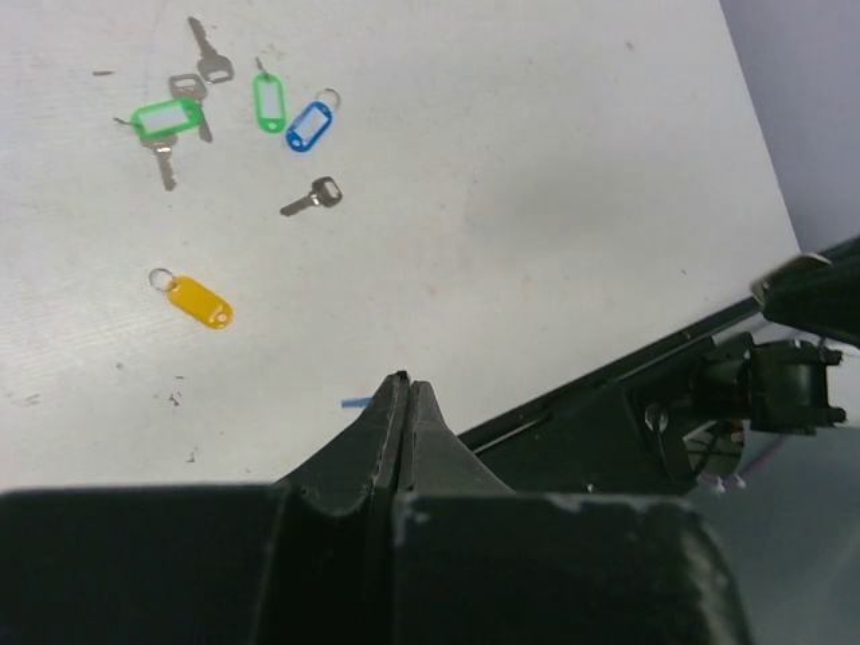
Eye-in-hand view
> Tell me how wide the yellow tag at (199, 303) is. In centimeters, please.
Probably around 2.4 cm.
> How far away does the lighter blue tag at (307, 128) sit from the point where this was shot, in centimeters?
About 42.6 cm from the camera.
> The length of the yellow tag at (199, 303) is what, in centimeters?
Looks like 6.3 cm.
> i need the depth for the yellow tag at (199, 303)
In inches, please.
Maybe 15.0 in.
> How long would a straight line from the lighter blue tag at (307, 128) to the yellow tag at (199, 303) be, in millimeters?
Approximately 165 mm.
